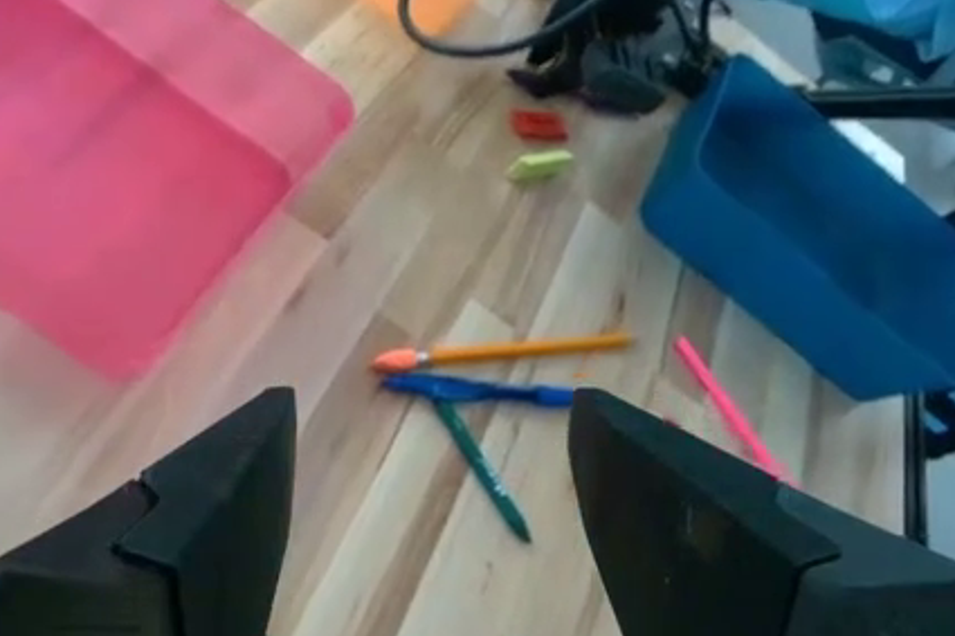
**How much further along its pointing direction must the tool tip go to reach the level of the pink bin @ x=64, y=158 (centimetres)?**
28.0 centimetres.

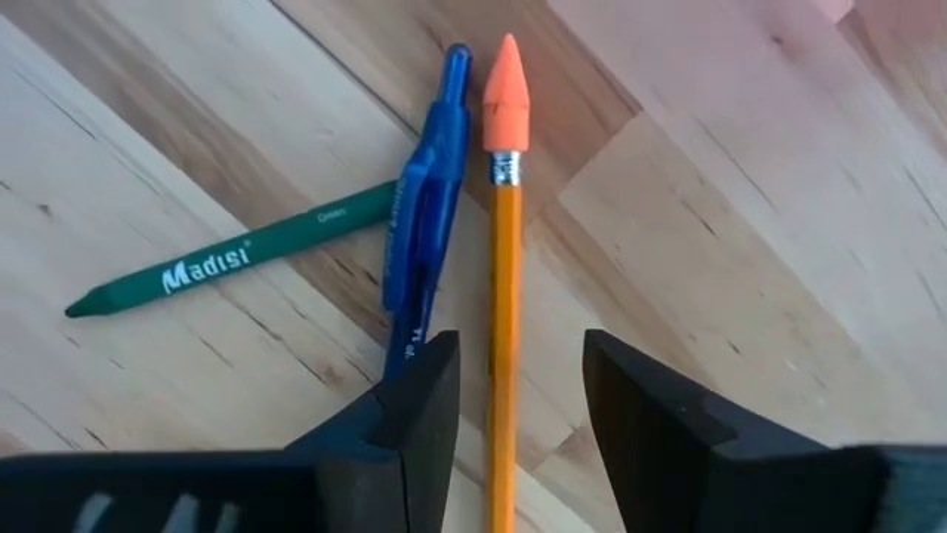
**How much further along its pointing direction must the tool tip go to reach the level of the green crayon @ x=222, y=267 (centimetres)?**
1.2 centimetres.

